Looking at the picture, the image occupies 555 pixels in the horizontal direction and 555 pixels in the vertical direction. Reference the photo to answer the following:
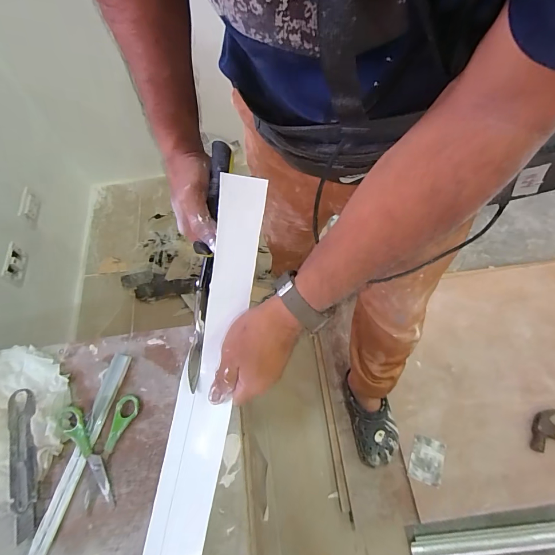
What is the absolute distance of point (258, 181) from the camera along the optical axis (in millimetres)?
305

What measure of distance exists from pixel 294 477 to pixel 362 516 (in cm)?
18.0

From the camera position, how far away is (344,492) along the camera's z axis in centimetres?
83.9

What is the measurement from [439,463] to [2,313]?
3.766ft

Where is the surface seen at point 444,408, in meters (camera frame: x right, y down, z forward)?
(0.443, 0.346, 0.904)

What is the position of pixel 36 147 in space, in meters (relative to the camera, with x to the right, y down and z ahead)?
(-0.746, -0.404, 1.060)

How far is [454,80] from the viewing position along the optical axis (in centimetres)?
22.7

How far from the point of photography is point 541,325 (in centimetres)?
97.4

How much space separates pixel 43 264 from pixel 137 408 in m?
0.82

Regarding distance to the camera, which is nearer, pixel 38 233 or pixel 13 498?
pixel 13 498

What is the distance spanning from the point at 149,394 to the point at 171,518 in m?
0.15

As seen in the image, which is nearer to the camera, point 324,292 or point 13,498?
point 324,292

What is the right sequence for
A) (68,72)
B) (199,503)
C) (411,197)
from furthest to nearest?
1. (68,72)
2. (199,503)
3. (411,197)

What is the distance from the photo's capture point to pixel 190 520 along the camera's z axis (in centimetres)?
32.2

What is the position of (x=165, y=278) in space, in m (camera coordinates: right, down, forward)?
(-0.377, 0.003, 1.146)

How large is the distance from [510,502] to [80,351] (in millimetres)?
988

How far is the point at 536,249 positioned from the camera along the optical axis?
45.51 inches

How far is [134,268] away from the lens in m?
1.18

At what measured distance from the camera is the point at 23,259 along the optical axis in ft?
3.09

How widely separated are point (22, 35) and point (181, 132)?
116.7cm

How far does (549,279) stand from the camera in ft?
3.47

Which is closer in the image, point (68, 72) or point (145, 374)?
point (145, 374)

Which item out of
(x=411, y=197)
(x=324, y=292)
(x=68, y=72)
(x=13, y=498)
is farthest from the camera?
(x=68, y=72)
